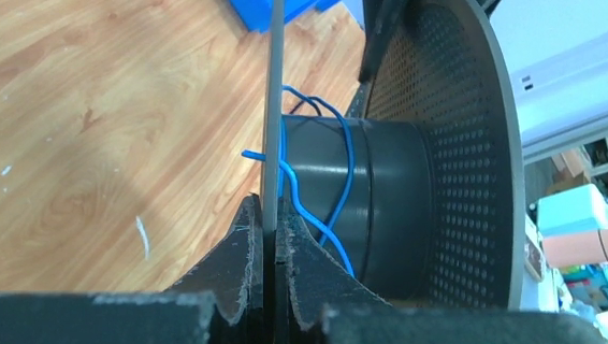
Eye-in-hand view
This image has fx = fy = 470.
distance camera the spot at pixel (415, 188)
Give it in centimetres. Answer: The camera sees the spot at pixel (415, 188) at a depth of 17cm.
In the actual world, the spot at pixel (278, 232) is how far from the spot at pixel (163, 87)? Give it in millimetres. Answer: The distance separating the spot at pixel (278, 232) and the spot at pixel (163, 87) is roughly 343mm.
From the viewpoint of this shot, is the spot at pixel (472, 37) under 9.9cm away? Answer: nope
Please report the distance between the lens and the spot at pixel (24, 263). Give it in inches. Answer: The spot at pixel (24, 263) lies at roughly 11in from the camera.
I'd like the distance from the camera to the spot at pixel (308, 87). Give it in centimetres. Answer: The estimated depth of the spot at pixel (308, 87) from the camera is 59cm.
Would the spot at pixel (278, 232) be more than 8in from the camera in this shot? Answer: nope
